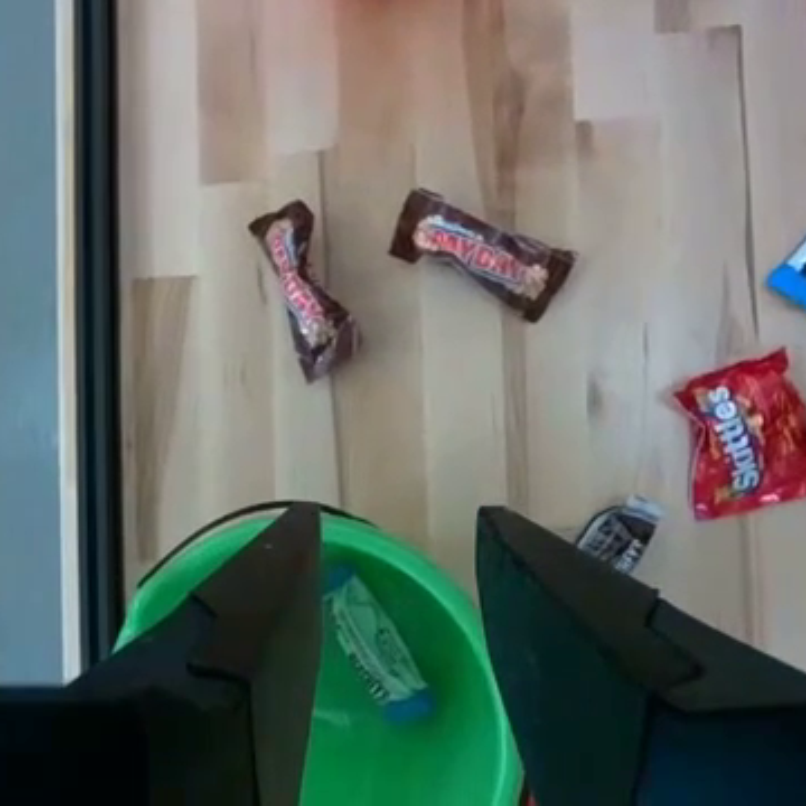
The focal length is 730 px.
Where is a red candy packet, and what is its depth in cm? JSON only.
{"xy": [760, 457], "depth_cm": 36.4}
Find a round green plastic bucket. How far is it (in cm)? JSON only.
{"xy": [442, 762], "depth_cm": 34.4}
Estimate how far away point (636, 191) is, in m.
0.392
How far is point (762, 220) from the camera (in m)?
0.379
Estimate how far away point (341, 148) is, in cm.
42.4
